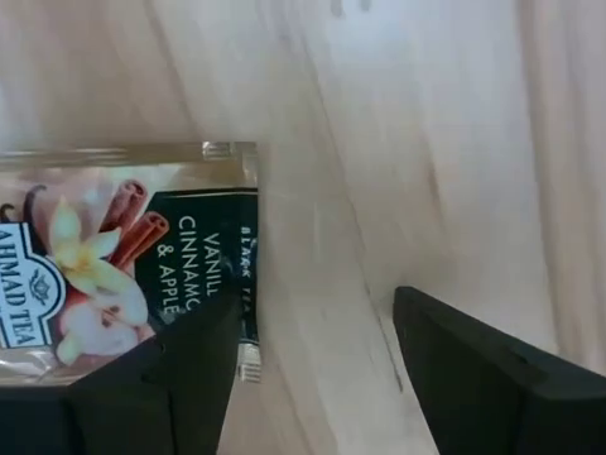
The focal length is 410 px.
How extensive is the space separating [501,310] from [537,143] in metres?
0.045

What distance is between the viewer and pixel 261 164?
10.0 centimetres

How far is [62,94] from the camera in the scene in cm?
9.1

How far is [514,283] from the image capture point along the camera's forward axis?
11.4 cm

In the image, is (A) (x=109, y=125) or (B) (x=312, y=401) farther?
(B) (x=312, y=401)

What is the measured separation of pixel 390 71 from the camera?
0.096 m

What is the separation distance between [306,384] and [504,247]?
6.6 centimetres

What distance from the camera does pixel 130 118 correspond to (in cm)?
9.4

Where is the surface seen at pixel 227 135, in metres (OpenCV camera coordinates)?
(-0.018, -0.022, 0.097)

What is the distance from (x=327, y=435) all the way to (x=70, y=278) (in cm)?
8.6

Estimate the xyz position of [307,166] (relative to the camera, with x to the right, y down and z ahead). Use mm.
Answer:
(1, -15, 101)

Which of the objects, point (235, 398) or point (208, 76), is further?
point (235, 398)

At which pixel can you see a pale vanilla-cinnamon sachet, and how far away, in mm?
(82,285), 98 mm

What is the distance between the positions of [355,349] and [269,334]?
2.5cm

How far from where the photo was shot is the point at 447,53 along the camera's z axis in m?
0.096

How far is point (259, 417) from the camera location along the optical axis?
120mm

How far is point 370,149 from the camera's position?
101 millimetres
